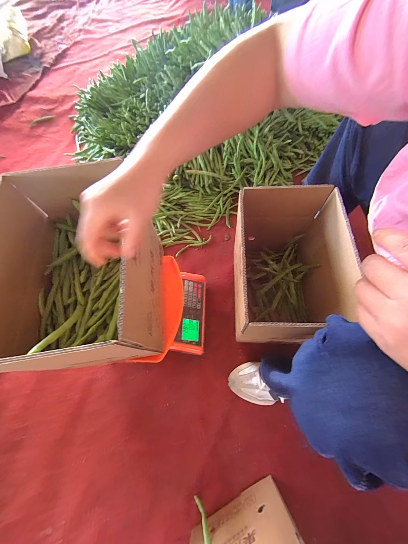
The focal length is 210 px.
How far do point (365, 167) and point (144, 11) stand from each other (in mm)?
2678

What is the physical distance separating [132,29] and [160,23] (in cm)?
23.1

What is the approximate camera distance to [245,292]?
36.6 centimetres

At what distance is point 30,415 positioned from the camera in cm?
56.0

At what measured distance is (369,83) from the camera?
0.18 meters

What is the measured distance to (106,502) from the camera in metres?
0.49

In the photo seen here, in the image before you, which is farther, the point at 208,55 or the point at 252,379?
the point at 208,55

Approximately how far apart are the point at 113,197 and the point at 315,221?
511 mm

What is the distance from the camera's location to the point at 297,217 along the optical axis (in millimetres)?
549

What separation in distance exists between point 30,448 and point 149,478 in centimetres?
32.4

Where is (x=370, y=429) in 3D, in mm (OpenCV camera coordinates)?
(124, 117, 154)

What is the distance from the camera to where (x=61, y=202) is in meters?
0.41

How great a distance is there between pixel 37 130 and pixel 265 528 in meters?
1.81

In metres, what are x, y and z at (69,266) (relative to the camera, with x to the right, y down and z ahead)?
(-0.267, -0.012, 0.412)

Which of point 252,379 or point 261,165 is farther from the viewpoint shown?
point 261,165

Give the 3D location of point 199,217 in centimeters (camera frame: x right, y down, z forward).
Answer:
(-1.6, -20.9, 80.0)

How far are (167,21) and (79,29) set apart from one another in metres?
0.76

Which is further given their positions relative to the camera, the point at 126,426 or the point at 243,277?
the point at 126,426

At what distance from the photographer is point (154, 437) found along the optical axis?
532mm

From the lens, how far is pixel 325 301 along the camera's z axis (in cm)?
48.0

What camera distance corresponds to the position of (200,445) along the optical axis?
52.1 cm

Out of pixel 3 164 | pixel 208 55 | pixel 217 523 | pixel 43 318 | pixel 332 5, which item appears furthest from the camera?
pixel 3 164

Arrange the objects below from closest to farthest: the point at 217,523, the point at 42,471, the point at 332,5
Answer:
the point at 332,5
the point at 217,523
the point at 42,471
